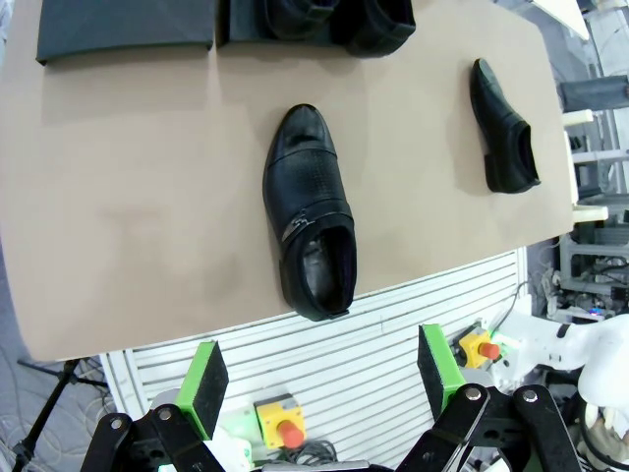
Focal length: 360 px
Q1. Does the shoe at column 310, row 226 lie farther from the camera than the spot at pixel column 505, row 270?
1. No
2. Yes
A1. 1.

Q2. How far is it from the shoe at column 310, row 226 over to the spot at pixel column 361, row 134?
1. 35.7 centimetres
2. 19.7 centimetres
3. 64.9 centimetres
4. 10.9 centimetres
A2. 2.

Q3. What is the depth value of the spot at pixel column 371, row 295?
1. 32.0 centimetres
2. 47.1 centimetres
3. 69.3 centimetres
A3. 3.

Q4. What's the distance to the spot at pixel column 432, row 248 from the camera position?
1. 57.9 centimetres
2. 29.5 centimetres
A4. 1.

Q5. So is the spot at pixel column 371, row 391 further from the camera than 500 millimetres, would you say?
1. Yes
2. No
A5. 1.

